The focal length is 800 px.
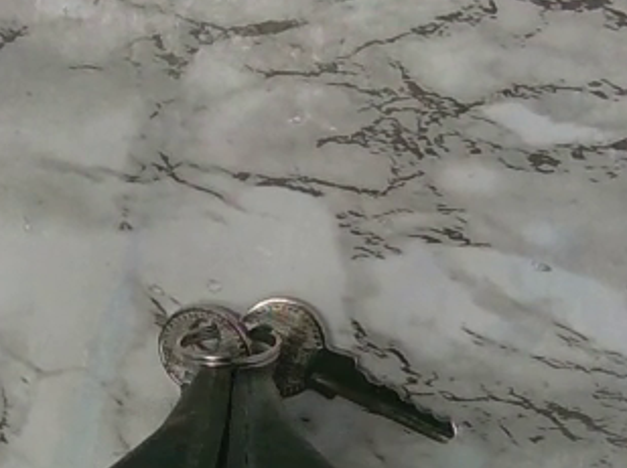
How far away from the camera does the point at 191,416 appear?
11.2cm

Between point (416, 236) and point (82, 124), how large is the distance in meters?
0.07

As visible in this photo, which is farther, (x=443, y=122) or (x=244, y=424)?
(x=443, y=122)

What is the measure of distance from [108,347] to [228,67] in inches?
2.36

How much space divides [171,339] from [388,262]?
0.04 metres

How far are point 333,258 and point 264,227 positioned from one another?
0.046 feet

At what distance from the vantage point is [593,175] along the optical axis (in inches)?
5.43

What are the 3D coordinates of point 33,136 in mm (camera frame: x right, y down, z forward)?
(-56, -19, 157)

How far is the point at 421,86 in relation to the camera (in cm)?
14.2

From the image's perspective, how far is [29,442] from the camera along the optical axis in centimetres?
16.4

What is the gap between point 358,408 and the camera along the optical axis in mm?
149

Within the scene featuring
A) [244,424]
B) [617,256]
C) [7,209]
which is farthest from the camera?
[7,209]

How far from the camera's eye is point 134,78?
151mm

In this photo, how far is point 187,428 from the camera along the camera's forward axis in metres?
0.11

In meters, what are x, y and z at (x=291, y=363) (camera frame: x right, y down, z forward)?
(-0.004, 0.024, 0.149)

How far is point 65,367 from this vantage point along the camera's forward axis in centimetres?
16.0

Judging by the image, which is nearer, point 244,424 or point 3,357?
point 244,424

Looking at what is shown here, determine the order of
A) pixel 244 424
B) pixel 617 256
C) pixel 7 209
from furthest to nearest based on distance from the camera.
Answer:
1. pixel 7 209
2. pixel 617 256
3. pixel 244 424

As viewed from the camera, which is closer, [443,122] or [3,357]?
[443,122]

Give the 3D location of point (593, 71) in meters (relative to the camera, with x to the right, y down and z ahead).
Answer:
(0.046, -0.027, 0.137)

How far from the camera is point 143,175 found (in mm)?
153

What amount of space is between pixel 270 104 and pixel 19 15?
5.4 centimetres

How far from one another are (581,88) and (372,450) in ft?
0.24
